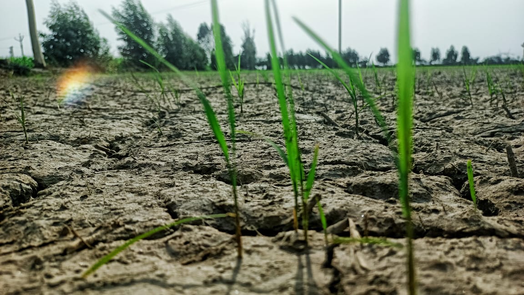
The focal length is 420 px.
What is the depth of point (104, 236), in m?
0.483
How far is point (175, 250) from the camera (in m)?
0.461
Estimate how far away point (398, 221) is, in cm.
49.5
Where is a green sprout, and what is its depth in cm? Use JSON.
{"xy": [239, 85], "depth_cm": 99.9}
